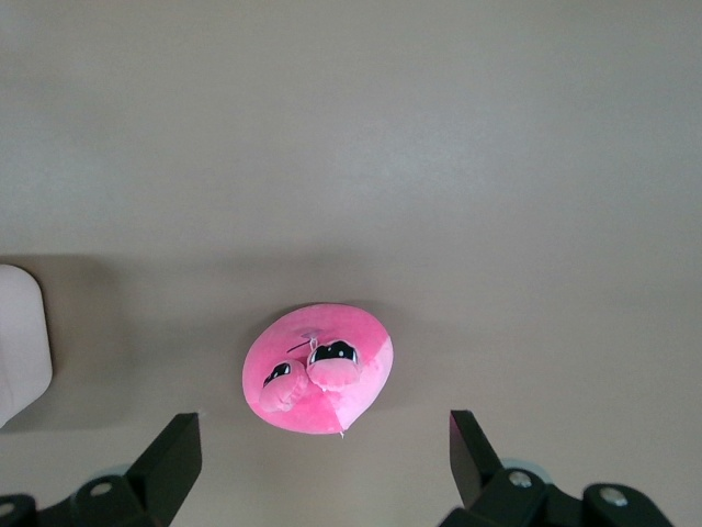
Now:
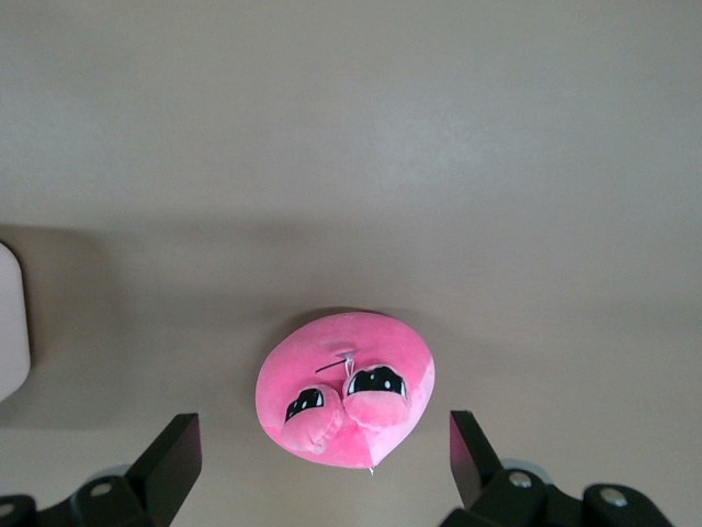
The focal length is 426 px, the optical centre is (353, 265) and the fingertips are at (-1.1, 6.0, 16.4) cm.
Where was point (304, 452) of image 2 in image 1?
[277, 413]
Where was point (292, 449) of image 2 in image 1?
[267, 412]
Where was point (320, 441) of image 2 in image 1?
[287, 400]
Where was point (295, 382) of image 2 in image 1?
[271, 361]
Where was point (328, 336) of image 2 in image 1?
[298, 323]
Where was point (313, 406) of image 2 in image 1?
[282, 374]
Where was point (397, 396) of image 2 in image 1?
[349, 362]
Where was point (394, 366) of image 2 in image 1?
[349, 341]
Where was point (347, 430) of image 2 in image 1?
[314, 397]
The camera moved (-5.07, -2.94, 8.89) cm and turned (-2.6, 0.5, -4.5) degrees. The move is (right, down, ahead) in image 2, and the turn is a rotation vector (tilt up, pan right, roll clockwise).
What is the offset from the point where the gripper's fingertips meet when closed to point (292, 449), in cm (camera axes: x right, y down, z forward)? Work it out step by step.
Match in image 1: (267, 412)
Lens distortion: small
With the camera's turn undone = (267, 412) rotated by (2.6, -0.5, 4.5) degrees = (254, 384)
Disparity in y = 384 − 449 = -65 px
Pixels from centre = 384 − 265 = 119 px
Depth = (focal length × move down − pixels from centre × move ahead) ÷ disparity = (426 × (-2.94) − 119 × 8.89) ÷ (-65) = (-1252.44 − 1057.91) ÷ (-65) = -2310.35 ÷ (-65) = 35.5 cm
Right of the camera ≈ -5.1 cm
Down from the camera ≈ 15.5 cm
Offset = (right, down, depth) − fingertips = (-5.1, 15.5, 35.5) − (-1.1, 6.0, 16.4) = (-4.0, 9.5, 19.1) cm
Is that point where the fingertips would close? no
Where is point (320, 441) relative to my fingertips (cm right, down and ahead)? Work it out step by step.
Match in image 1: (287, 400)
Lens distortion: small
With the camera's turn undone = (287, 400) rotated by (2.6, -0.5, 4.5) degrees = (275, 374)
Disparity in y = 374 − 441 = -67 px
Pixels from centre = 374 − 265 = 109 px
Depth = (focal length × move down − pixels from centre × move ahead) ÷ disparity = (426 × (-2.94) − 109 × 8.89) ÷ (-67) = (-1252.44 − 969.01) ÷ (-67) = -2221.45 ÷ (-67) = 33.2 cm
Right of the camera = (x − centre x) × depth ÷ focal length = (320 − 353) × 33.2 ÷ 426 = -2.6 cm
Down from the camera = (y − centre y) × depth ÷ focal length = (441 − 265) × 33.2 ÷ 426 = 13.7 cm
Offset = (right, down, depth) − fingertips = (-2.6, 13.7, 33.2) − (-1.1, 6.0, 16.4) = (-1.5, 7.7, 16.8) cm
Is that point where the fingertips would close? no
